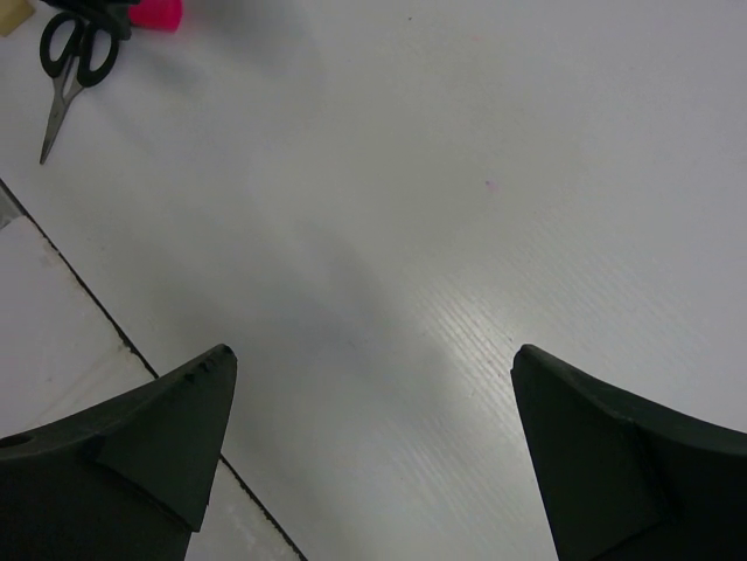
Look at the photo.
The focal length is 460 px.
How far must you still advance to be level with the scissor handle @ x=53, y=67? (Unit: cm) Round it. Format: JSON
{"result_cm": 27}
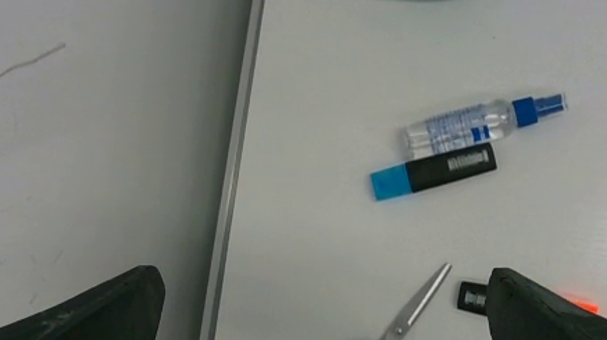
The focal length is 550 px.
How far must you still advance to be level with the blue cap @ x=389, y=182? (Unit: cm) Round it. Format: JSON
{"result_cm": 23}
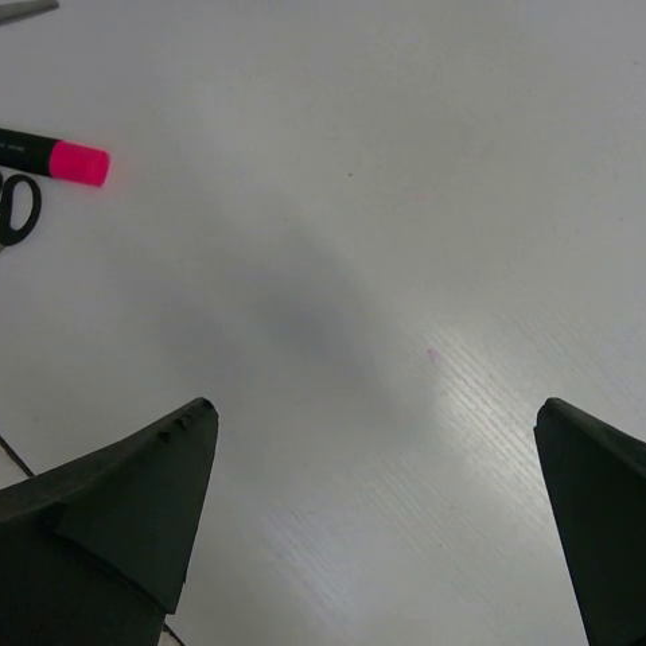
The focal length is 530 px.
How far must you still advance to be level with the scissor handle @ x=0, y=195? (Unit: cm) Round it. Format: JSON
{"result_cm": 24}
